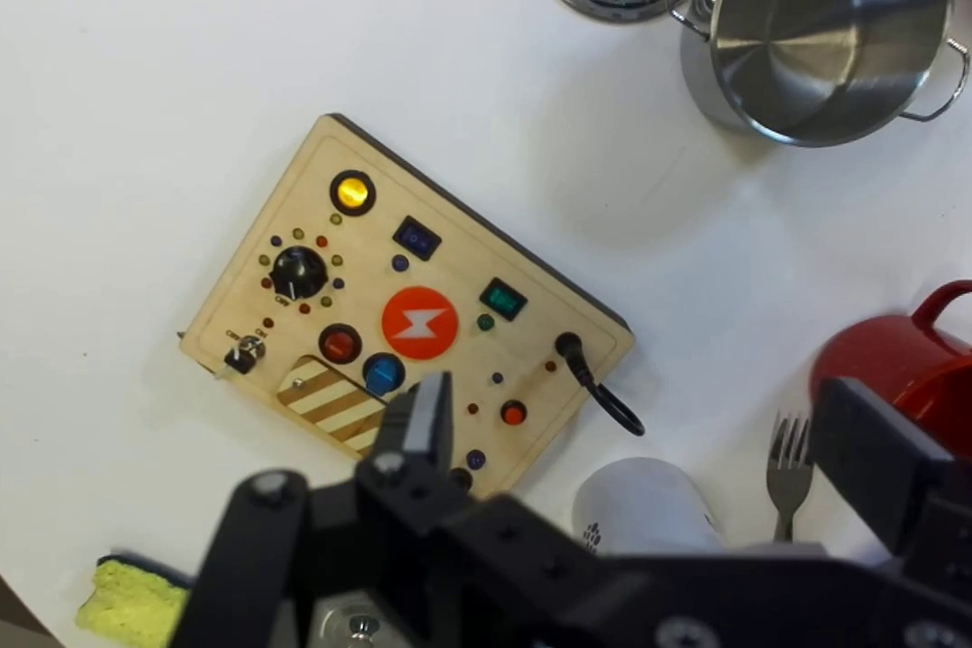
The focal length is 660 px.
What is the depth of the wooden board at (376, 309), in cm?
34.0
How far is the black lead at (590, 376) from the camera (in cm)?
33.0
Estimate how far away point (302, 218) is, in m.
0.33
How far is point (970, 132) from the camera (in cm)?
33.5
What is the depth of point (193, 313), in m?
0.37
